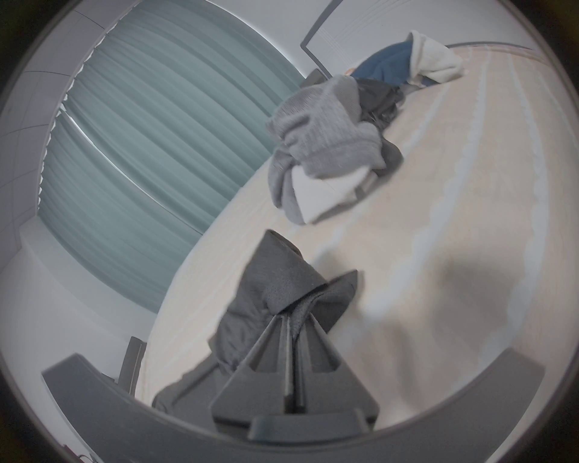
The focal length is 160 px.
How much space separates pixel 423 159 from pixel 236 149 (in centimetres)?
134.4

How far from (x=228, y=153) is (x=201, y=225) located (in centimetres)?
70.1

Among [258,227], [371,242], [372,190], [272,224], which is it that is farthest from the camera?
[258,227]

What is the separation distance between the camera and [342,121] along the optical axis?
0.119 metres

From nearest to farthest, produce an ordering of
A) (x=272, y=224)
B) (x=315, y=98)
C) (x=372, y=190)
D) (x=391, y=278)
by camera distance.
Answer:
(x=391, y=278) < (x=372, y=190) < (x=315, y=98) < (x=272, y=224)

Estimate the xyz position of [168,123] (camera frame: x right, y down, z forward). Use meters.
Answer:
(-0.980, -0.882, 0.907)

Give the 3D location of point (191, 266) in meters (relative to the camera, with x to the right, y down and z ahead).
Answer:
(-0.498, 0.178, 0.707)

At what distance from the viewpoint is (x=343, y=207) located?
171 mm

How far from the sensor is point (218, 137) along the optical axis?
1.090 metres

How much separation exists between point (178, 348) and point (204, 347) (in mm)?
165

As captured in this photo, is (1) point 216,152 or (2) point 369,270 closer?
(2) point 369,270

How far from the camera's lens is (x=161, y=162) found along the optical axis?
3.370 feet

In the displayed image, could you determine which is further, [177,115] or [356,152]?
[177,115]

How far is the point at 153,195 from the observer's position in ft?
3.663

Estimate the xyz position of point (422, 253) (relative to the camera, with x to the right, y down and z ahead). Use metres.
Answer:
(0.091, 0.015, 0.085)

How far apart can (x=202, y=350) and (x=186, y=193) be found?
137.7cm

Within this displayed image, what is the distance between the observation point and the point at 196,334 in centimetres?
24.0

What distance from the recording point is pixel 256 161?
1.259 m

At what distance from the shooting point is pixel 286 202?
0.746ft

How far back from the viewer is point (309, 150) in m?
0.140

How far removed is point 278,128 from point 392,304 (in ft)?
0.806

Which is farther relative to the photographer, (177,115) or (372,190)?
(177,115)

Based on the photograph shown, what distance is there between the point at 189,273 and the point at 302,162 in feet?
2.378
